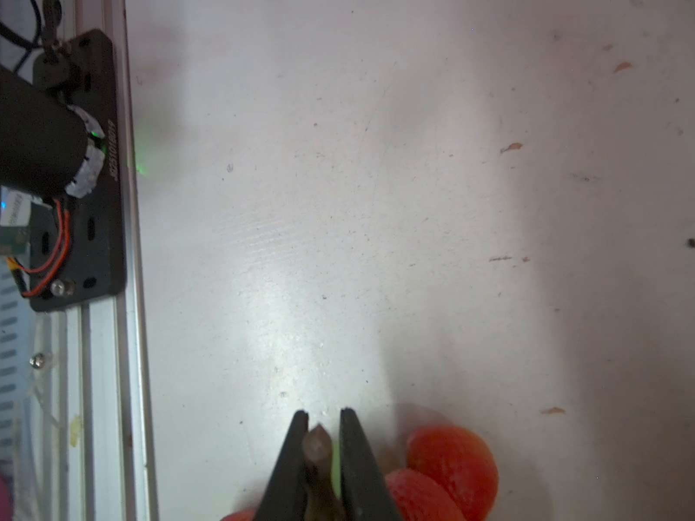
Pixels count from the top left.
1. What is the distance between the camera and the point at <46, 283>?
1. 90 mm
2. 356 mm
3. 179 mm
3
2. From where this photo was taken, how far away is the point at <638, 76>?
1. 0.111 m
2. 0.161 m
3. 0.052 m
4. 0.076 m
2
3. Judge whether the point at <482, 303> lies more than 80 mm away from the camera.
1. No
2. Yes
2
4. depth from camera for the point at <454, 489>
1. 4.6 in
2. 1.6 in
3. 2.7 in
1
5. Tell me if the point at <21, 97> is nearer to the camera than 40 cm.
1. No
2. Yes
2
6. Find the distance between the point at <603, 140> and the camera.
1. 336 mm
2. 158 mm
2
